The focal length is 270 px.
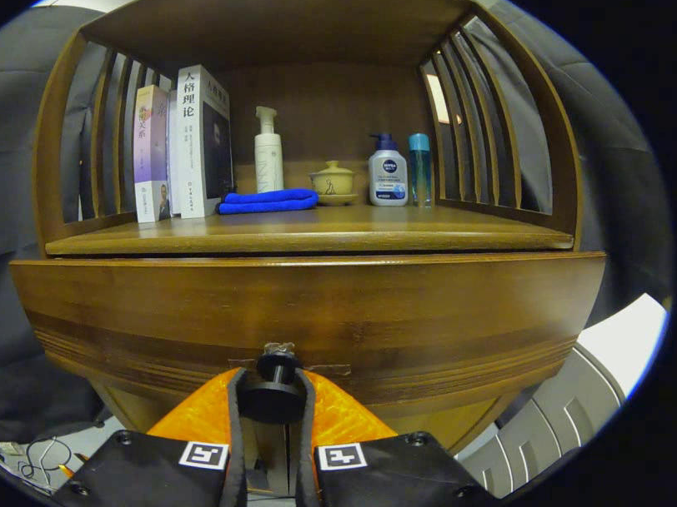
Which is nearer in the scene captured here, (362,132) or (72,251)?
(72,251)

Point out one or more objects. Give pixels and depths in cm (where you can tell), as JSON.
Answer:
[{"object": "lidded cup", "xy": [333, 181], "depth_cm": 41.8}, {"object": "countertop", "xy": [313, 237], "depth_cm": 17.4}, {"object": "drawer knob", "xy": [273, 374]}, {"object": "blue cloth", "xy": [268, 201], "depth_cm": 35.8}]

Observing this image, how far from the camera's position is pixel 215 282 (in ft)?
0.45

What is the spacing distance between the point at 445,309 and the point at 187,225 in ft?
0.81

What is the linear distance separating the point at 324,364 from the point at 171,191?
1.096ft

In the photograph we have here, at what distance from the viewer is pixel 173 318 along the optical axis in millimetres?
139

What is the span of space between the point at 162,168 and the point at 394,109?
445 millimetres

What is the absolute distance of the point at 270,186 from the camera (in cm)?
40.1

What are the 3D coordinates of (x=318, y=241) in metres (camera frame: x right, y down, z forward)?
(-0.013, -0.009, 0.173)

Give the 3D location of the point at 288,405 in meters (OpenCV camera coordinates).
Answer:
(-0.019, 0.080, 0.106)

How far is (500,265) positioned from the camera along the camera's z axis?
6.01 inches

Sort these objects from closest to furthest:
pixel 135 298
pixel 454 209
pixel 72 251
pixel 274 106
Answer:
pixel 135 298, pixel 72 251, pixel 454 209, pixel 274 106

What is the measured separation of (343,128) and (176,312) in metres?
0.48

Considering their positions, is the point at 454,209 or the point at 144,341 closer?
the point at 144,341

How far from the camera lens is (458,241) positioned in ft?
0.59

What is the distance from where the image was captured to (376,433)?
7.7 centimetres

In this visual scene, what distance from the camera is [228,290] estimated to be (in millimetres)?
138

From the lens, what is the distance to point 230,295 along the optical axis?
139mm
